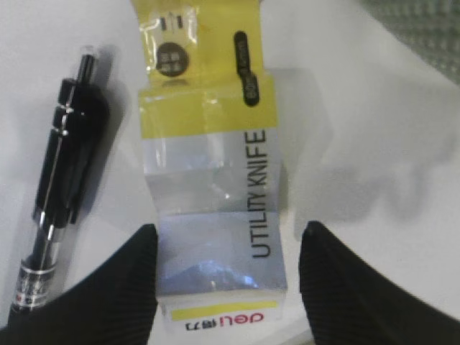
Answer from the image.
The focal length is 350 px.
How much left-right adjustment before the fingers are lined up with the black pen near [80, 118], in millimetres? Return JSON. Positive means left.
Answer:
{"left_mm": 46}
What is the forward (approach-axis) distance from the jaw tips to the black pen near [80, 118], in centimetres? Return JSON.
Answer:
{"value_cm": 0.8}
